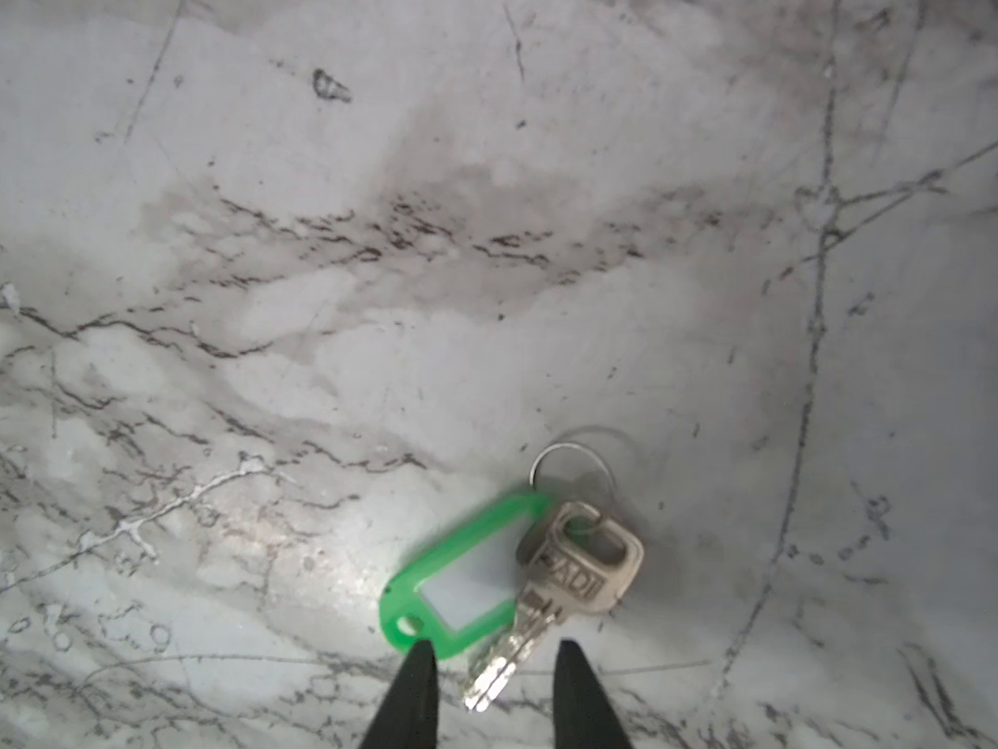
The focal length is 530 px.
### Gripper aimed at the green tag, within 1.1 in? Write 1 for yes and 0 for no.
1

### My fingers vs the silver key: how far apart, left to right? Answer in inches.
0.7 in to the right.

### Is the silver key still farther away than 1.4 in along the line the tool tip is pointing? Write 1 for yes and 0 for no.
0

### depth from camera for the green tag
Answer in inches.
4.6 in.

